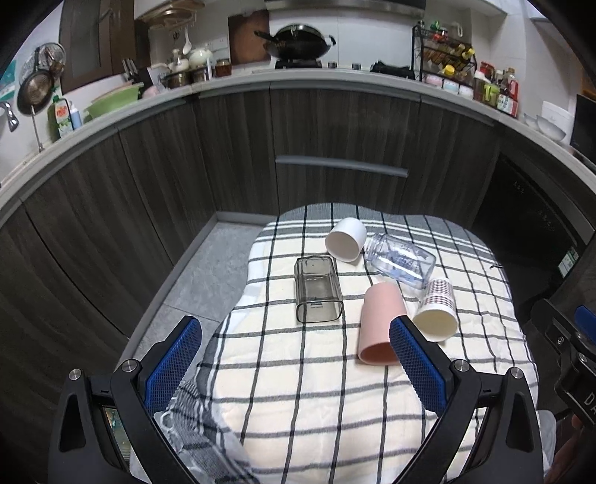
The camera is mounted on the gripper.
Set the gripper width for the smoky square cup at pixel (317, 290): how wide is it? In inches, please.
3.0
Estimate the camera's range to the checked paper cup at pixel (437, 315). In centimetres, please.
27.3
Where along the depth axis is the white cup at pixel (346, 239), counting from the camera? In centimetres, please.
39.5
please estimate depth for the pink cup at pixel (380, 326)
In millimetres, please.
261
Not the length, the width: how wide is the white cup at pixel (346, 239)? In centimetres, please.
6.5
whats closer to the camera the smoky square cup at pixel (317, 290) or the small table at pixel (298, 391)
small table
